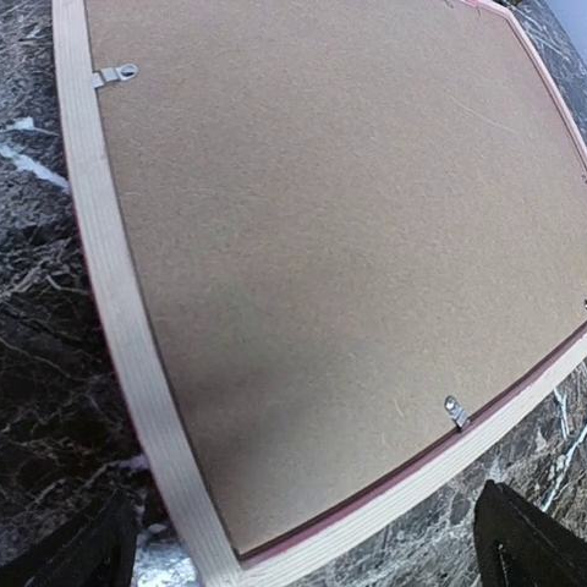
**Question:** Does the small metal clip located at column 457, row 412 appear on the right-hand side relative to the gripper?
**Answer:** yes

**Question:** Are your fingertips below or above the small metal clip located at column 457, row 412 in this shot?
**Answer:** below

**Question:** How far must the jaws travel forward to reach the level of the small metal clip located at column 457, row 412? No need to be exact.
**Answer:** 3 inches

